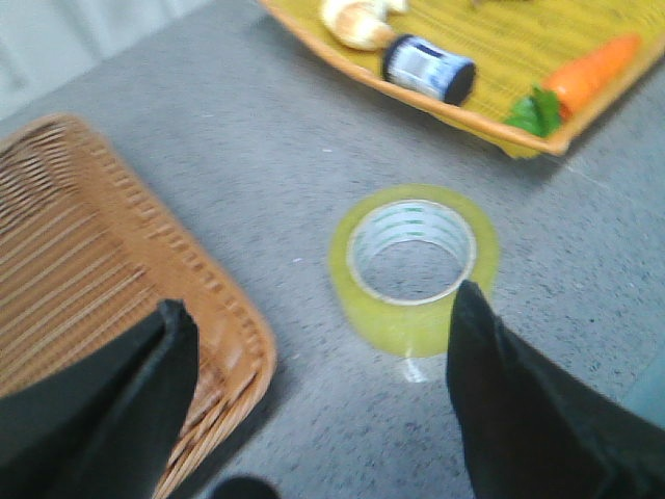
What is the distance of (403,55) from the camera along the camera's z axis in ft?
1.468

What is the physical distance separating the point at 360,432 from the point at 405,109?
11.53 inches

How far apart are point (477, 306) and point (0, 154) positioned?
46.0 centimetres

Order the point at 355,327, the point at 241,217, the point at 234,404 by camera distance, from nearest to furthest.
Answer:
the point at 234,404 → the point at 355,327 → the point at 241,217

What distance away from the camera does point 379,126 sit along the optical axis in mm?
473

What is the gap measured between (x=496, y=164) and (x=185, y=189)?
0.275m

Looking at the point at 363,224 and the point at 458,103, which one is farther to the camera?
the point at 458,103

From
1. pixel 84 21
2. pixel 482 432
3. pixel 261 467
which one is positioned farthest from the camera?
pixel 84 21

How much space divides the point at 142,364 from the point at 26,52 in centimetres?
59.7

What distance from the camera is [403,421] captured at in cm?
31.6

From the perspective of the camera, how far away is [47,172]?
461mm

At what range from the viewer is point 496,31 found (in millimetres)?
513

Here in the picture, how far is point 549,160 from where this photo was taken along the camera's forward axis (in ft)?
1.362

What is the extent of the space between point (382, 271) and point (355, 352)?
0.066 m

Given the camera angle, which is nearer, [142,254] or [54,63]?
[142,254]

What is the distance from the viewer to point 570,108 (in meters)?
0.396

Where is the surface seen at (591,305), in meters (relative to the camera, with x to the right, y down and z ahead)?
(0.170, 0.052, 0.338)

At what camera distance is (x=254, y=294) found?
390 millimetres

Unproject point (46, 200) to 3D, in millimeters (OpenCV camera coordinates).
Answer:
(-261, -24, 467)

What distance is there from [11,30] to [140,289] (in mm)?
345

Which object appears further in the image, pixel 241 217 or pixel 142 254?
pixel 241 217

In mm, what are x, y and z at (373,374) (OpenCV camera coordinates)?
(27, 98, 337)

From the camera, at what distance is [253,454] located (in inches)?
12.60
